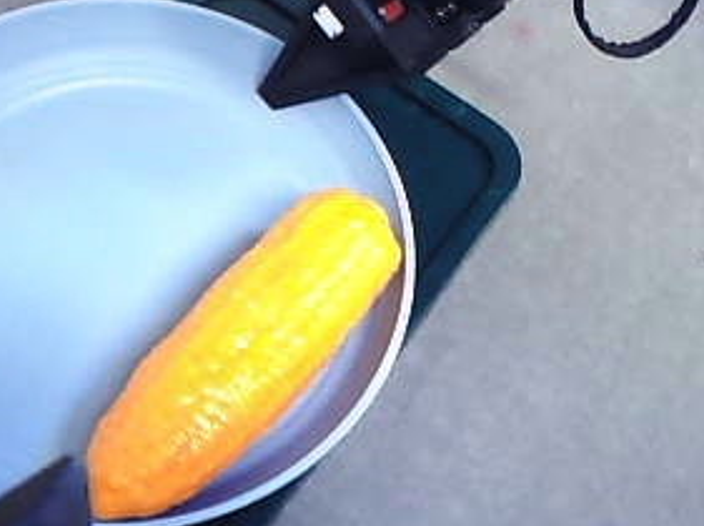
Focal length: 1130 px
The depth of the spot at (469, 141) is 47 cm.
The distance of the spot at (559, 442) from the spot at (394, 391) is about 6 cm.
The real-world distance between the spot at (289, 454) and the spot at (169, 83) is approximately 17 cm.
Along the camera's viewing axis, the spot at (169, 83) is 46 cm out.
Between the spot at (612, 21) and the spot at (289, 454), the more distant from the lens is the spot at (612, 21).
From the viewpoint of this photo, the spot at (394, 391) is 42 cm away.
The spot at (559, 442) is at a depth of 42 cm.
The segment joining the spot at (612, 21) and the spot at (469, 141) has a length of 11 cm.
